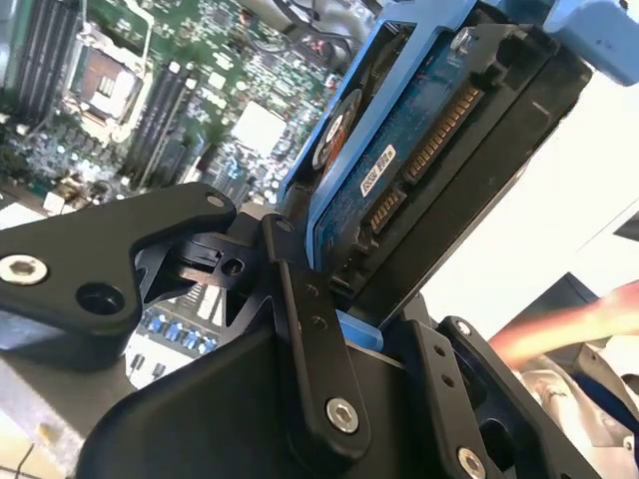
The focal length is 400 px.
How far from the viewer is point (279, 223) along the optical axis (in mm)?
119

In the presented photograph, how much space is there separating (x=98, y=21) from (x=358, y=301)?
428mm

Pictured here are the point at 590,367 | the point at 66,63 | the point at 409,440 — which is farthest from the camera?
the point at 590,367

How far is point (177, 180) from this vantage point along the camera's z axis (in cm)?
47.0

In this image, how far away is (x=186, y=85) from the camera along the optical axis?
1.362 ft

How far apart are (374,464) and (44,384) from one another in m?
0.06

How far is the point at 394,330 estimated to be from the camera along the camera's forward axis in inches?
4.33

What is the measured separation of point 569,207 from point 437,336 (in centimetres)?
50.2

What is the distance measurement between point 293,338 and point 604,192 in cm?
55.8

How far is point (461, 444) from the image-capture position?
0.239 ft

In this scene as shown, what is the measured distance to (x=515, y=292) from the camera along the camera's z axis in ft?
1.91

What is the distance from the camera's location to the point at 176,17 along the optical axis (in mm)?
385

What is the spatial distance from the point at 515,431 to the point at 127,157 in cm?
47.1

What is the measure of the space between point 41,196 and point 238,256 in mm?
477

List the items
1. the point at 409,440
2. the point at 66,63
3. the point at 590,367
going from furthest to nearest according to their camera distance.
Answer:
the point at 590,367
the point at 66,63
the point at 409,440

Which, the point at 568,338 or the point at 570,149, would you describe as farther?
the point at 568,338

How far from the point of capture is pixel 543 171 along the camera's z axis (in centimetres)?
47.9

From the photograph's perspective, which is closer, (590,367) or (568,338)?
(568,338)

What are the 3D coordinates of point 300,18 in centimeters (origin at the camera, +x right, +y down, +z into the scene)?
(-1.7, -21.6, 38.7)

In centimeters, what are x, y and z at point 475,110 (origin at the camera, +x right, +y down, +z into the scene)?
(3.5, -2.8, 8.7)

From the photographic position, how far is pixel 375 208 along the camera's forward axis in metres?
0.10

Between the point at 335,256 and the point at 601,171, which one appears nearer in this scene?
the point at 335,256

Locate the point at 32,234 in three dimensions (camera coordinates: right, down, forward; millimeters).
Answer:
(-52, -1, 71)
